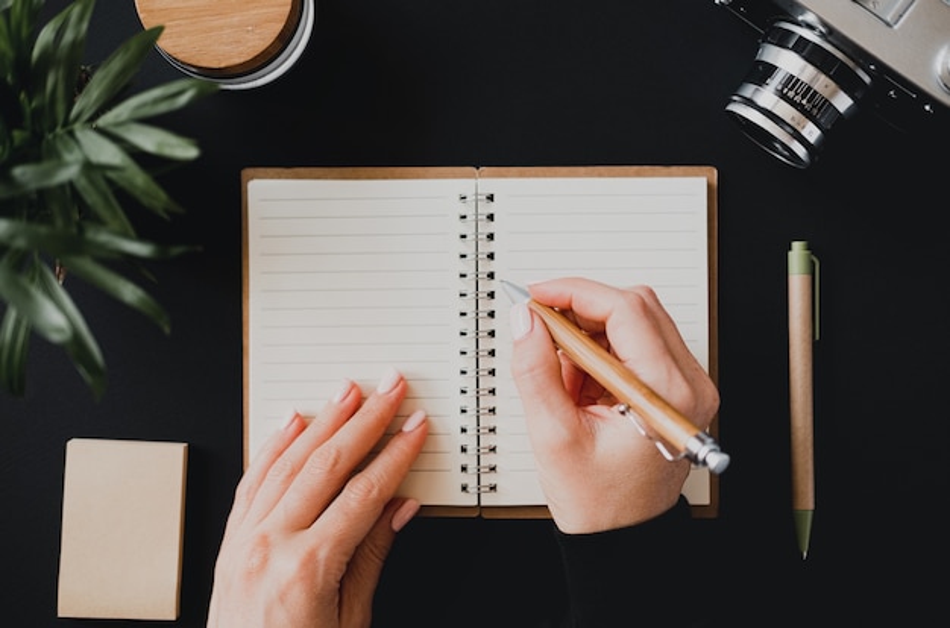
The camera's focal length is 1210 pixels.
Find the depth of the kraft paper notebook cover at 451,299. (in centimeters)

54

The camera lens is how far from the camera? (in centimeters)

50

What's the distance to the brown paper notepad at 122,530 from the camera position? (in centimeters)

53

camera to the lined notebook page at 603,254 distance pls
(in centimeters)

54

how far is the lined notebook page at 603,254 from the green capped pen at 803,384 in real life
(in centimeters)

11

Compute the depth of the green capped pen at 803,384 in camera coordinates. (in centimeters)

53

